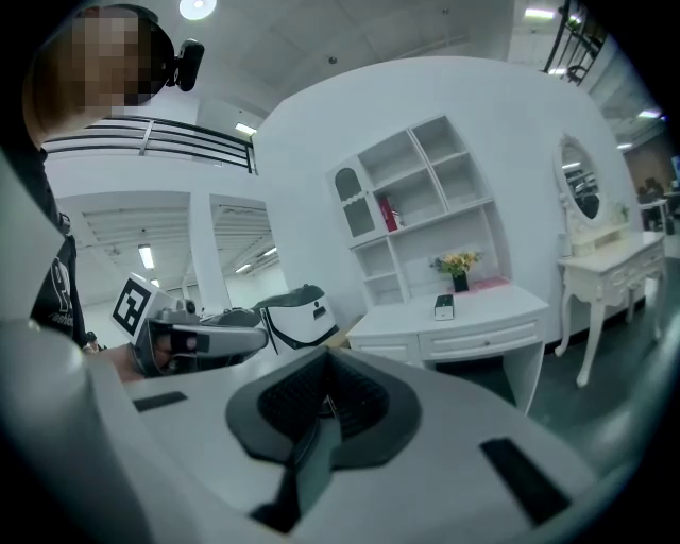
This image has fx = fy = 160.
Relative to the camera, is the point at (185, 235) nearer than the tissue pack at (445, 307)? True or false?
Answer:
False
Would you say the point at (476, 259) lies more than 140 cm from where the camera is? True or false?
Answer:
False
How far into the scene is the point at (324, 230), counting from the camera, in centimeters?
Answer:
~157.0 cm
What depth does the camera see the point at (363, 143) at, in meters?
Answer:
~1.189 m
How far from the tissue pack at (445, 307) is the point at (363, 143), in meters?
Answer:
~1.421 m
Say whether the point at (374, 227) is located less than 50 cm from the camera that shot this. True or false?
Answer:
False
